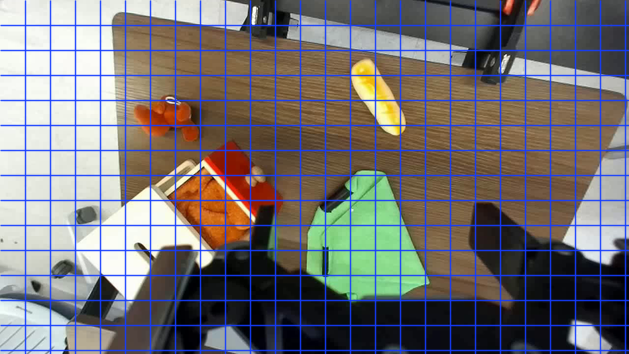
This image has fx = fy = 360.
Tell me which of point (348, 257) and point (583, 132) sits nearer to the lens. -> Point (583, 132).
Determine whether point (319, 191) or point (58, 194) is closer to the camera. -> Point (319, 191).
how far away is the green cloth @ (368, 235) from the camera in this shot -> 50.3 cm.
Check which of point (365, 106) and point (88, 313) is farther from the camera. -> Point (88, 313).
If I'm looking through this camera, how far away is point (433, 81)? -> 42.4 cm.
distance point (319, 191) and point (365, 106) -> 13.2 cm.
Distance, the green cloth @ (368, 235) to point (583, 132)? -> 28.3 cm.
